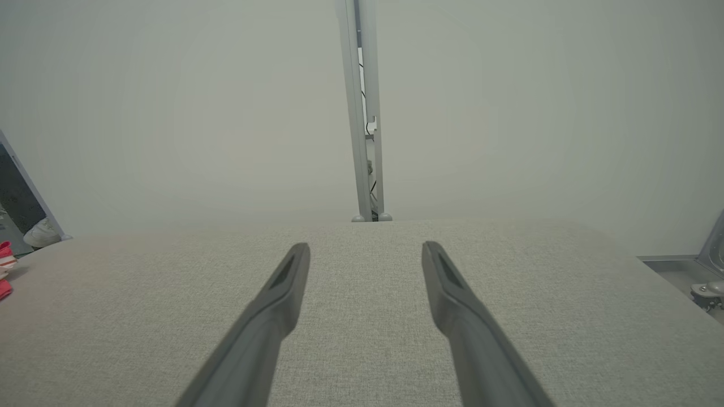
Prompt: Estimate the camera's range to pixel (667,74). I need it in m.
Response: 0.567 m from the camera.

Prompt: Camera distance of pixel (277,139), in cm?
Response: 70.4 cm, roughly.

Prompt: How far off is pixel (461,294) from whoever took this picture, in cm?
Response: The depth is 8.1 cm.

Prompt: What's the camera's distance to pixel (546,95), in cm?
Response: I'd say 61.9 cm.

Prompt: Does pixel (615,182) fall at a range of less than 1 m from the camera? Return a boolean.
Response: true

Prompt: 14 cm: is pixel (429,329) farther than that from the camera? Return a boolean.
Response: true

